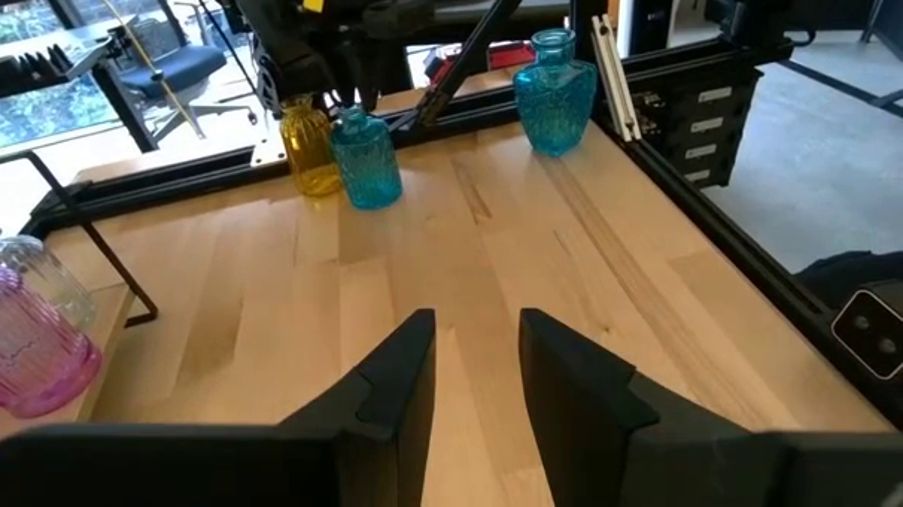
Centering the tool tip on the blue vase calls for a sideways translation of 8.0 centimeters to the left.
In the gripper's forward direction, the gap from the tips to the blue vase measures 40.5 centimeters.
